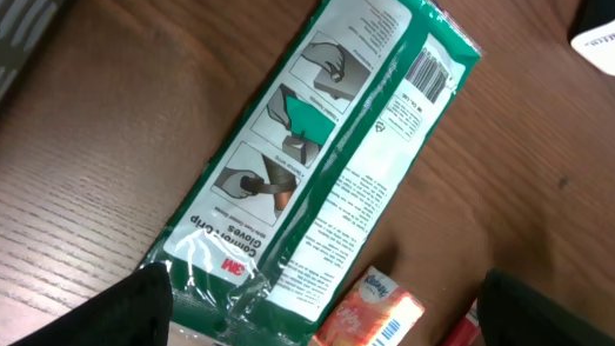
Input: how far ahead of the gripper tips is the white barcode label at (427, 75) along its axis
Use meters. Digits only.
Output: 0.232
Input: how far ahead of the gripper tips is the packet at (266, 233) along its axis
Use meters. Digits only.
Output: 0.144
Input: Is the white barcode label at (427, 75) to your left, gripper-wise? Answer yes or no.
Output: No.
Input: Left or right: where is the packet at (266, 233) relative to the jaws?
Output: left
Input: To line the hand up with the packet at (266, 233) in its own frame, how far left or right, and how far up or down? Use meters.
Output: 0.042 left, 0.096 down
